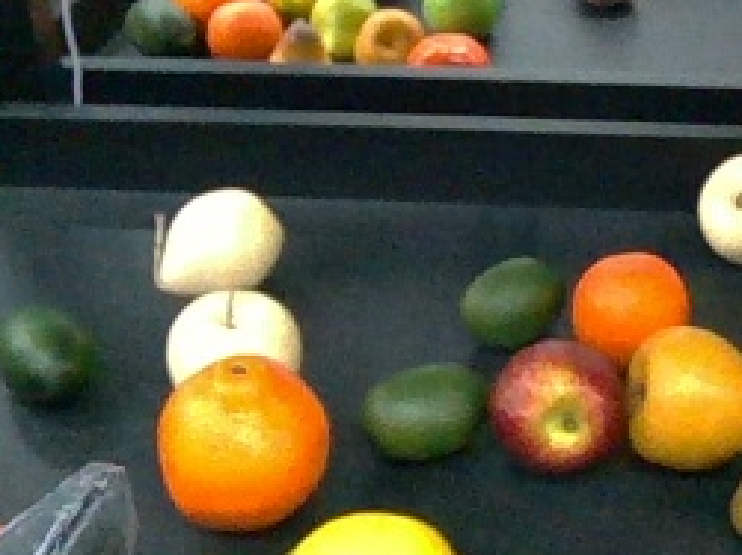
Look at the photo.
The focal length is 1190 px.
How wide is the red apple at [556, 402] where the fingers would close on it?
7.9cm
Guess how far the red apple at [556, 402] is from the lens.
68.7cm
